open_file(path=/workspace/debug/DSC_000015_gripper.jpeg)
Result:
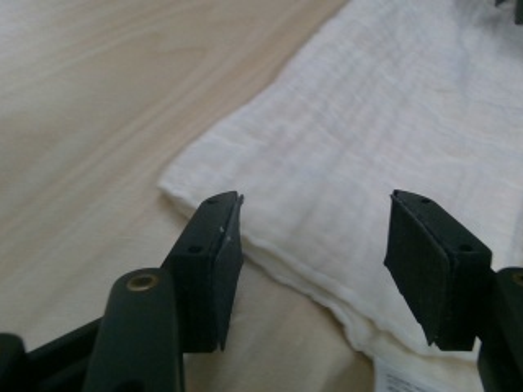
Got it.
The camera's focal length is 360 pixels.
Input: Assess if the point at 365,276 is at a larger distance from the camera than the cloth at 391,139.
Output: No.
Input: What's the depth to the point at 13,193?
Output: About 0.125 m.
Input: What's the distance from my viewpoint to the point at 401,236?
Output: About 0.091 m.
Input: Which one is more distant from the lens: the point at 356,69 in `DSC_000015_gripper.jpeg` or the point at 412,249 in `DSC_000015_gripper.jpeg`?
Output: The point at 356,69 in `DSC_000015_gripper.jpeg`.
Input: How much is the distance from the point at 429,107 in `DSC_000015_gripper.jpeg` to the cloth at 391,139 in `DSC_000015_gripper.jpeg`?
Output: About 0.040 m.
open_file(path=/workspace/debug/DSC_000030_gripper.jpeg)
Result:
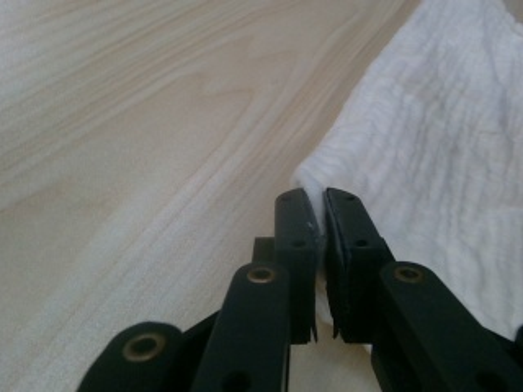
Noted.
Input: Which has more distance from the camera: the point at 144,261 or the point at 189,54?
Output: The point at 189,54.
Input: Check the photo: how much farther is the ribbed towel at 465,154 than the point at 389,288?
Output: About 0.105 m.
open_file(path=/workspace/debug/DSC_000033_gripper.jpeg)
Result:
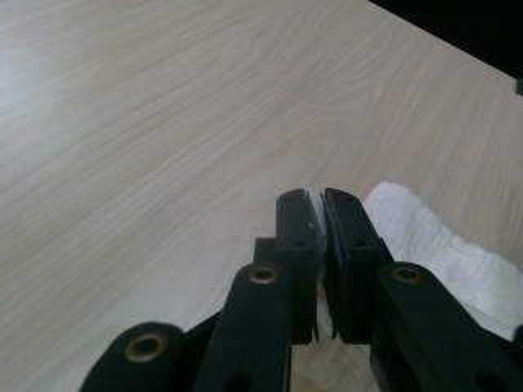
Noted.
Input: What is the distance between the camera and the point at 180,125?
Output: About 0.287 m.
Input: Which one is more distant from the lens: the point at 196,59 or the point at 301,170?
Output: The point at 196,59.
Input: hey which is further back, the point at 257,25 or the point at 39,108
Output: The point at 257,25.
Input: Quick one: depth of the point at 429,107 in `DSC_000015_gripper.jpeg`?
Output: About 0.189 m.
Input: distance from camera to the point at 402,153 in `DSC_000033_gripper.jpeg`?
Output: About 0.318 m.
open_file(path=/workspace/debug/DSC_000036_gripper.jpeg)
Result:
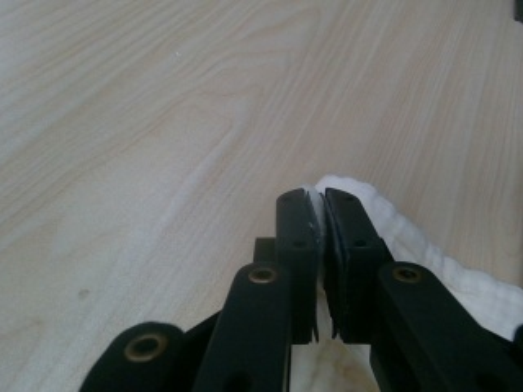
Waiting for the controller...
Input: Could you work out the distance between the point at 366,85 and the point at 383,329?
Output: About 0.182 m.
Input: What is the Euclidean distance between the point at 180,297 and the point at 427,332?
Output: About 0.101 m.
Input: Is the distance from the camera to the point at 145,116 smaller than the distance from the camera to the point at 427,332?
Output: No.
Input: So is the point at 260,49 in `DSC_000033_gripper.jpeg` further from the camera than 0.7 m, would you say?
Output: No.
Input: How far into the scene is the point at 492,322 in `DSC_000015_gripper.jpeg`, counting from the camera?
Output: About 0.065 m.
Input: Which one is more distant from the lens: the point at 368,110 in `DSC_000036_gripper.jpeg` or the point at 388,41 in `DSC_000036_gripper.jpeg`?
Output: The point at 388,41 in `DSC_000036_gripper.jpeg`.
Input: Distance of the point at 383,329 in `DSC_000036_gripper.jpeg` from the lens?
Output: About 0.069 m.
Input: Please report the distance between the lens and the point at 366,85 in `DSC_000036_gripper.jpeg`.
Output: About 0.218 m.
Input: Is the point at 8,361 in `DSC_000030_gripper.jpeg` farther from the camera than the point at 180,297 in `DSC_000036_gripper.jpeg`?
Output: No.
